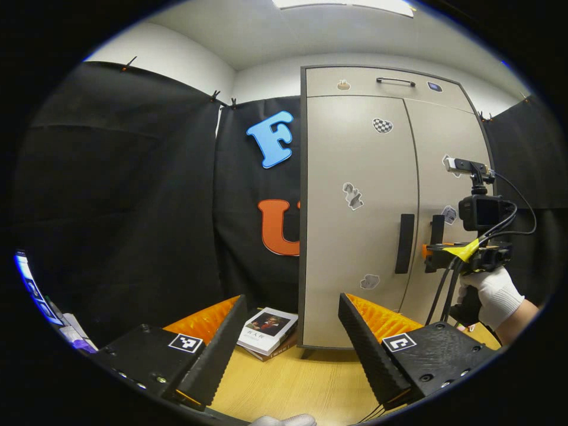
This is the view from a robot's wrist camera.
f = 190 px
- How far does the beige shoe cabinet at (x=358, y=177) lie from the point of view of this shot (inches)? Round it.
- 15 inches
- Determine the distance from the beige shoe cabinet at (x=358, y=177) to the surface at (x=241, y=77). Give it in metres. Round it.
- 1.63 metres
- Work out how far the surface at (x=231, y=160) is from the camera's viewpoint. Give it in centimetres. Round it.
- 100 centimetres
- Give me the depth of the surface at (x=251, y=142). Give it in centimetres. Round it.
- 98 centimetres
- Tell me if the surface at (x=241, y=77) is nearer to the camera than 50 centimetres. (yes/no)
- No
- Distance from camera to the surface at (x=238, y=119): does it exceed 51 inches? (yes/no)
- No
